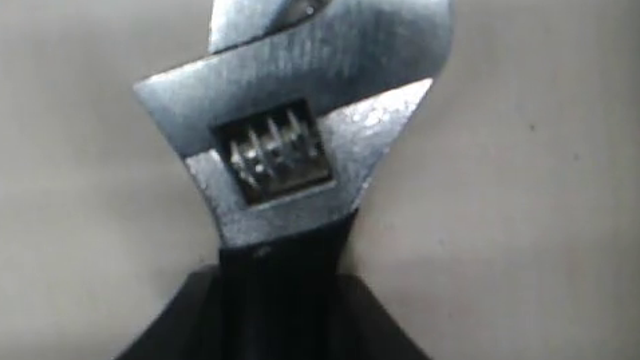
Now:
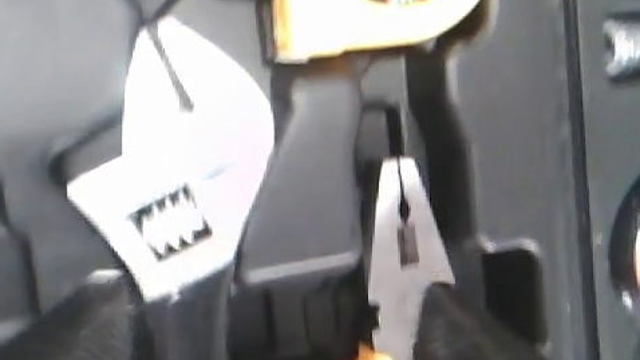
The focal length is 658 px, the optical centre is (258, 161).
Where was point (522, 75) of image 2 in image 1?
out of view
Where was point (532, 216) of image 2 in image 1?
out of view
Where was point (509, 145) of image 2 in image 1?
out of view
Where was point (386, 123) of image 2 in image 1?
out of view
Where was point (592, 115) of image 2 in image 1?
out of view
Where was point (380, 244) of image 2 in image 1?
out of view
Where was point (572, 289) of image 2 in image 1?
out of view
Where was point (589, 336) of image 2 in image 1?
out of view
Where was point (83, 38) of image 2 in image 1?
out of view
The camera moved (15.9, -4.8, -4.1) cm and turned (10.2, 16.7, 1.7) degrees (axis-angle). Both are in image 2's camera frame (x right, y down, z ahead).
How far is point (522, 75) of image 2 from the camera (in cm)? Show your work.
In image 1: out of view, so can't triangulate
Estimated depth ≈ 18.1 cm
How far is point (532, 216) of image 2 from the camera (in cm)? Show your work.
In image 1: out of view, so can't triangulate
Estimated depth ≈ 18.3 cm
